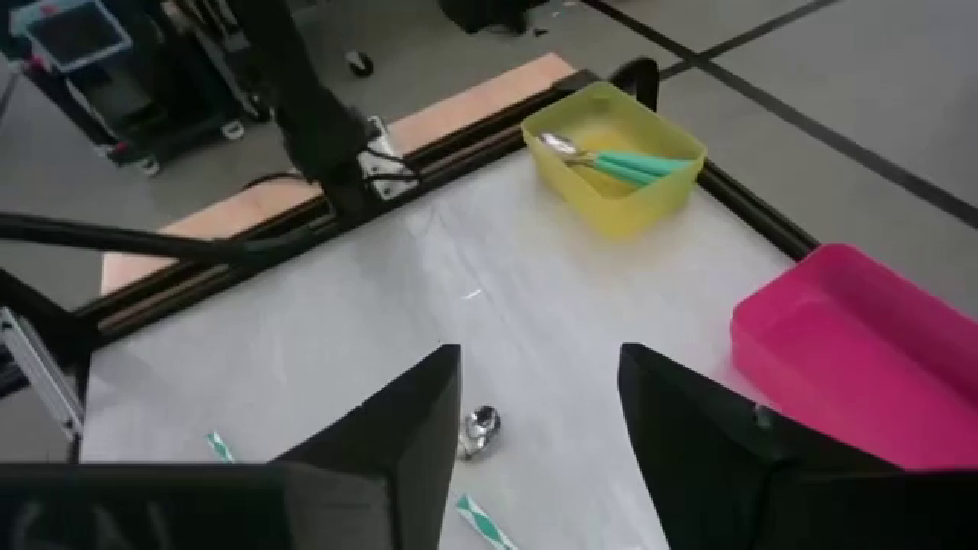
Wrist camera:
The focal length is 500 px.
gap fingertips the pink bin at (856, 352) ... 43 cm
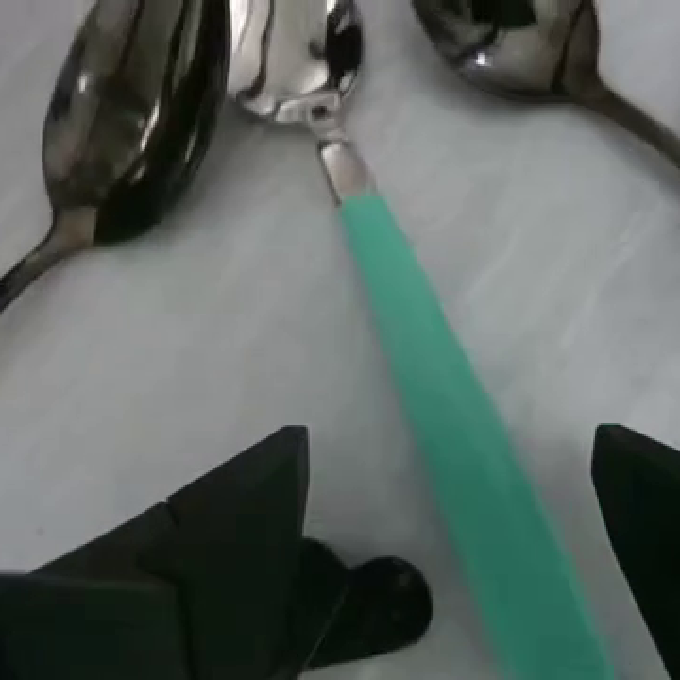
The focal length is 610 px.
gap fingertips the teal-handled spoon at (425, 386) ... 2 cm
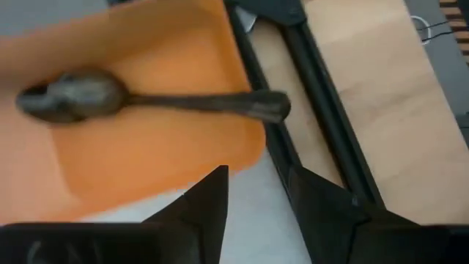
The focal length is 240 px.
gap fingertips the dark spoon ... 15 cm
